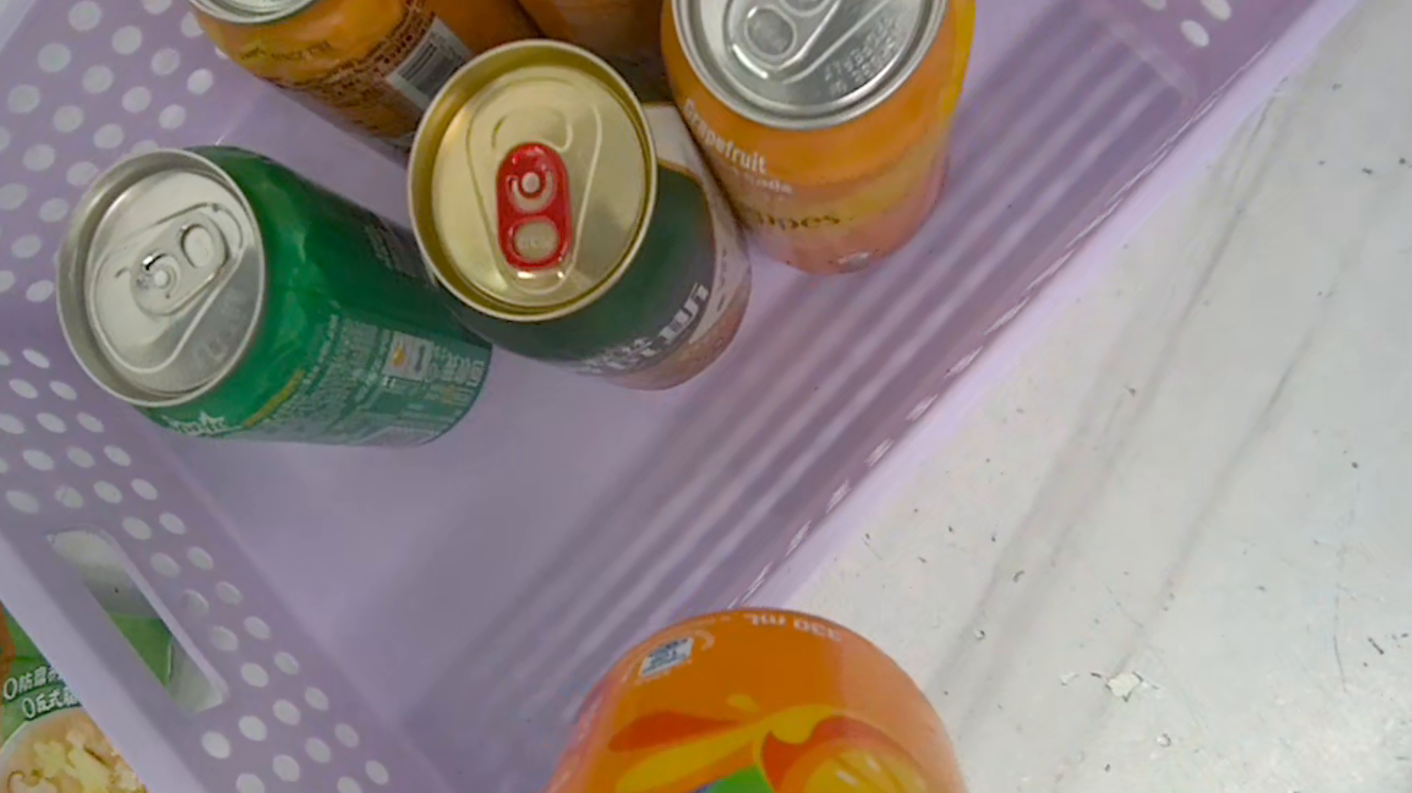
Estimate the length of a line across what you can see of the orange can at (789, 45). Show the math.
True span ≈ 6.0 cm
Edges: (664, 22), (964, 78)
Span in pixels = √((964 − 664)² + (78 − 22)²) = 305 px
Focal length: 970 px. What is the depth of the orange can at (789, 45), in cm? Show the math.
Distance from the camera = focal length × true span ÷ span in pixels = 970 × 6.0 ÷ 305 = 19.1 cm
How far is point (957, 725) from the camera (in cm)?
29.4
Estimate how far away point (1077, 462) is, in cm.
28.5
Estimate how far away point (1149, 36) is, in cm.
27.4
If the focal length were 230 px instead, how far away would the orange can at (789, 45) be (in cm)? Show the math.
Distance from the camera = focal length × true span ÷ span in pixels = 230 × 6.0 ÷ 305 = 4.5 cm
